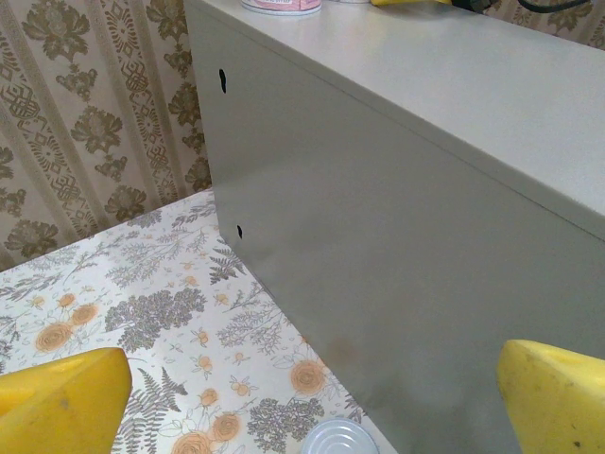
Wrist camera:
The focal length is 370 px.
Distance the end effector must still advance to draw level with the floral sheet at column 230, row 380?
a. 24.4cm b. 52.5cm
a.
Could you tell me the side and height adjustment to line the gripper up with the floral sheet?
a. 9.3cm to the right, 28.3cm down b. 9.3cm to the left, 28.3cm down c. 9.3cm to the left, 28.3cm up d. 9.3cm to the right, 28.3cm up
b.
